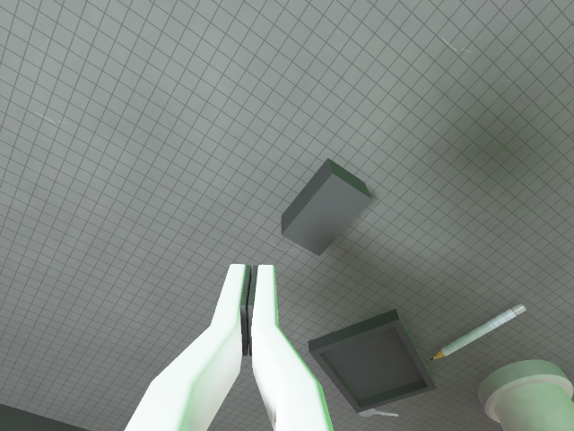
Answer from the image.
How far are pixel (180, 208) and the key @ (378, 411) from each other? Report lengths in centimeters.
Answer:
32.7
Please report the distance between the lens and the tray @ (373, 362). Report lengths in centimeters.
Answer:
37.0
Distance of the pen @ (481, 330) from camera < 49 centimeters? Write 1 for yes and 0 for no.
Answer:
1
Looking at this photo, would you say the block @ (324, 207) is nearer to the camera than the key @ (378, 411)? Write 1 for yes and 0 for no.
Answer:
1
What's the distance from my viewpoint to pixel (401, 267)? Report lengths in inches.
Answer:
12.2
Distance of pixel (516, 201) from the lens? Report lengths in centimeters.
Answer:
27.7
